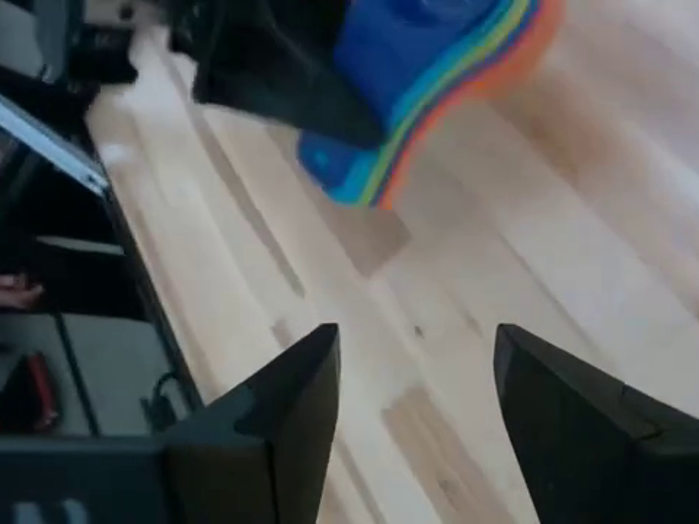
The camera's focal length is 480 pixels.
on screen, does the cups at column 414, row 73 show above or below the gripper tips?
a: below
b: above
b: above
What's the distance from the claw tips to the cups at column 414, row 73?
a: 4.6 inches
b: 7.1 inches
a: 4.6 inches
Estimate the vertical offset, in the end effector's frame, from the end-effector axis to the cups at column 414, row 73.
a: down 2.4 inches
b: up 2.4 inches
b: up 2.4 inches
